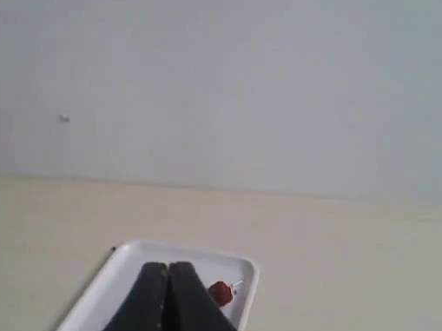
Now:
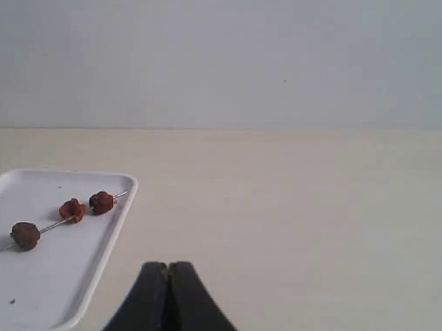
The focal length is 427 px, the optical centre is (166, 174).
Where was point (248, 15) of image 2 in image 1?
[392, 82]
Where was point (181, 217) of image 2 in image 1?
[310, 321]
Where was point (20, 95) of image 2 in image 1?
[139, 155]
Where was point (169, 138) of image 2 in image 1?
[291, 207]
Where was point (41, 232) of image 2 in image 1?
hidden
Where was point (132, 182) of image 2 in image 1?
[252, 267]
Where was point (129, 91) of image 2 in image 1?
[248, 156]
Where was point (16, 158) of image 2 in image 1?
[134, 223]
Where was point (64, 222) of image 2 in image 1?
hidden
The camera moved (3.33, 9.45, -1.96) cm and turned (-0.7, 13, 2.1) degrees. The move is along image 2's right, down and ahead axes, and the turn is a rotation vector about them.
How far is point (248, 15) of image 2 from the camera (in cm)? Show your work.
Match in image 1: (392, 82)
Lens distortion: small
Without the rotation = (392, 82) rotated by (0.7, -13, -2.1) degrees = (277, 79)
Shift in y = 79 - 15 = 64 px
Pixels from centre = 79 - 174 = -95 px
Depth = (focal length * move down - pixels from centre * move ahead) / shift = (427 * 9.45 - (-95) * (-1.96)) / 64 = (4035.15 - 186.2) / 64 = 3848.95 / 64 = 60.1 cm
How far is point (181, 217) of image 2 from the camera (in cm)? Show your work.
Match in image 1: (310, 321)
Lens distortion: small
Without the rotation = (310, 321) rotated by (0.7, -13, -2.1) degrees = (213, 305)
Shift in y = 305 - 217 = 88 px
Pixels from centre = 305 - 174 = 131 px
Depth = (focal length * move down - pixels from centre * move ahead) / shift = (427 * 9.45 - 131 * (-1.96)) / 88 = (4035.15 - (-256.76)) / 88 = 4291.91 / 88 = 48.8 cm
